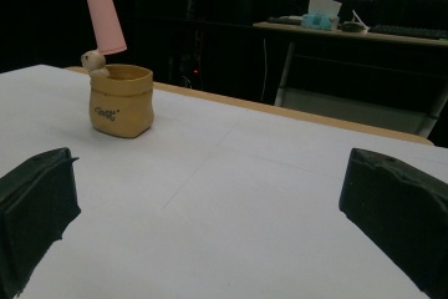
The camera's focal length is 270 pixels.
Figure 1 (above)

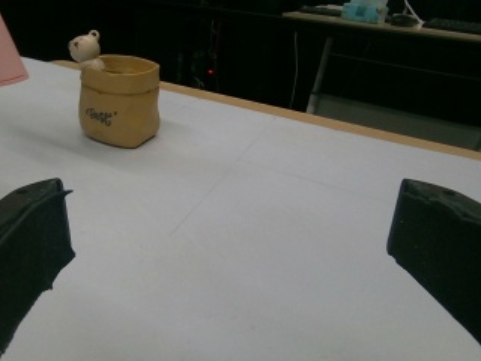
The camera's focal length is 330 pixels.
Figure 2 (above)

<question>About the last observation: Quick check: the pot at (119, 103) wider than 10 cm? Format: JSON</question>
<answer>{"result": false}</answer>
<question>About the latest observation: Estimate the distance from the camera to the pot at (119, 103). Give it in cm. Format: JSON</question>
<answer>{"result_cm": 30.7}</answer>
